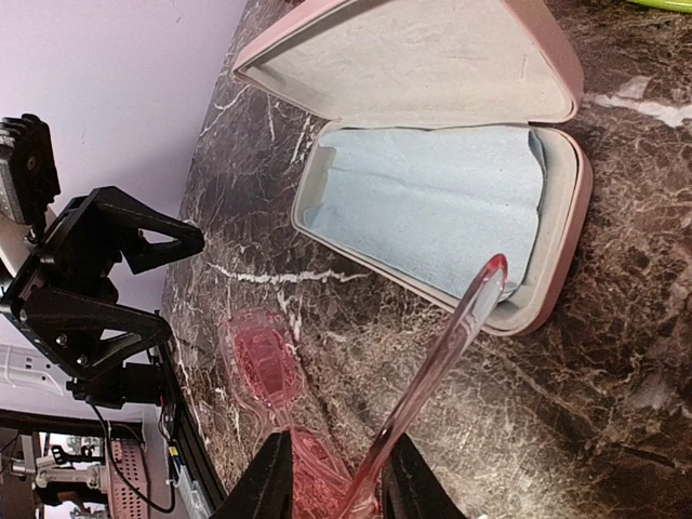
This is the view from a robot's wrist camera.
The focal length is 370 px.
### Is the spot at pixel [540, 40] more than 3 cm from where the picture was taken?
yes

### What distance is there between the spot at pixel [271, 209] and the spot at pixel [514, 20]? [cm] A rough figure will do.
That's roughly 25 cm.

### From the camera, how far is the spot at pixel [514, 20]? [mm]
61 mm, roughly.

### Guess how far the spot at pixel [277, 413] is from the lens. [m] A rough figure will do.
0.23 m.

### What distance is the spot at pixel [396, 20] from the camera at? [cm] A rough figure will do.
About 10 cm.

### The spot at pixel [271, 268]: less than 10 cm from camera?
no

